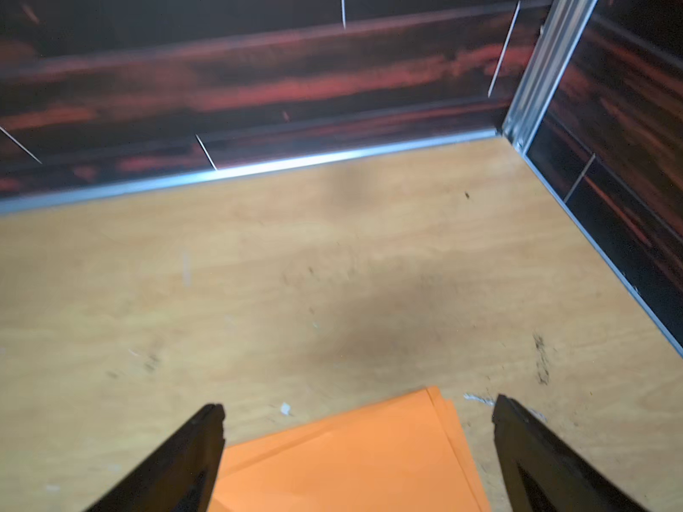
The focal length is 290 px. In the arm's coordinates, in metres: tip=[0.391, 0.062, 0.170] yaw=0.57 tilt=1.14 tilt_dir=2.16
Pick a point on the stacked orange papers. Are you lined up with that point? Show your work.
Stacked orange papers: at (349, 461)
Going straight down, the gripper lands at: (362, 465)
Offset right in the image ≈ -0.010 m
Offset up in the image ≈ 0.003 m
Image right, in the arm's axes = (cos(yaw), sin(yaw)) = (cos(0.57), sin(0.57)) = (0.842, 0.540)
Image up, in the arm's axes = (-sin(yaw), cos(yaw)) = (-0.540, 0.842)
Move = offset right × image right + offset up × image up = -0.010 × (0.842, 0.540) + 0.003 × (-0.540, 0.842) = (-0.010, -0.003) m
New position = tip + move = (0.391, 0.062) + (-0.010, -0.003) = (0.381, 0.059) m
Distance to move = √((-0.010)² + (-0.003)²) = 0.010 m
Lined up (within 0.02 m)? 0.010 < 0.02, so yes
